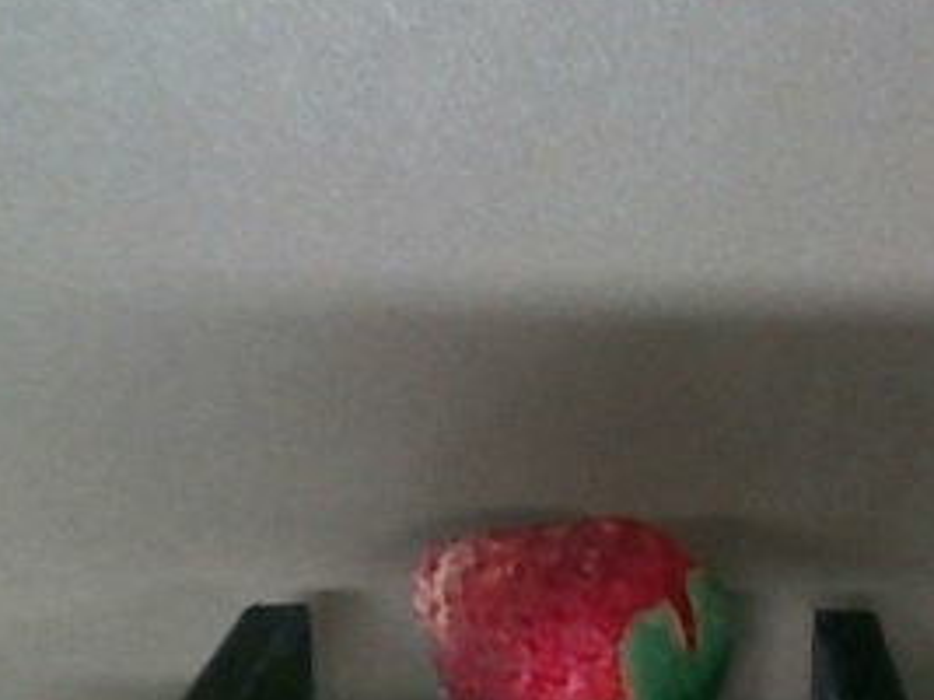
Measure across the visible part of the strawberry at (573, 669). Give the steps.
True size ≈ 3.1 cm
Endpoints: (446, 690), (729, 645)
Apparent size = √((729 − 446)² + (690 − 645)²) = 287 px
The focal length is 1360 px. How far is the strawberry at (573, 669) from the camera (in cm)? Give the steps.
Distance = focal length × true size / apparent size = 1360 × 3.1 / 287 = 14.7 cm
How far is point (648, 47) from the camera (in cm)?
15.7
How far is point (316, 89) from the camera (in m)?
0.157
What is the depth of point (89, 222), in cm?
15.8
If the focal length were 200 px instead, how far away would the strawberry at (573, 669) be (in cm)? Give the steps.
Distance = focal length × true size / apparent size = 200 × 3.1 / 287 = 2.2 cm
